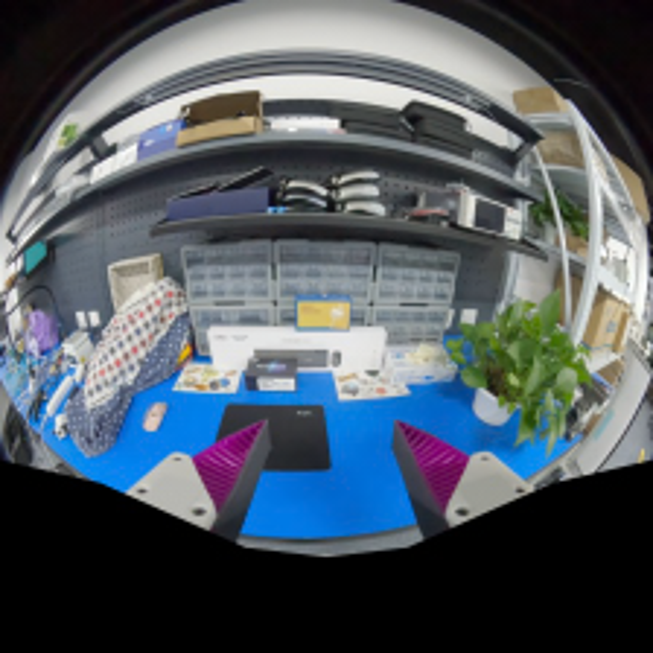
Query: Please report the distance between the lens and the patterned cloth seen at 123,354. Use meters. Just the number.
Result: 0.560
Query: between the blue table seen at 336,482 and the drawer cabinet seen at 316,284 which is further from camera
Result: drawer cabinet
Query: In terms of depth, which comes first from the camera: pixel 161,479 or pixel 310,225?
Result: pixel 161,479
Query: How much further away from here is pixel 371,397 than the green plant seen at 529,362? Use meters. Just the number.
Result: 0.279
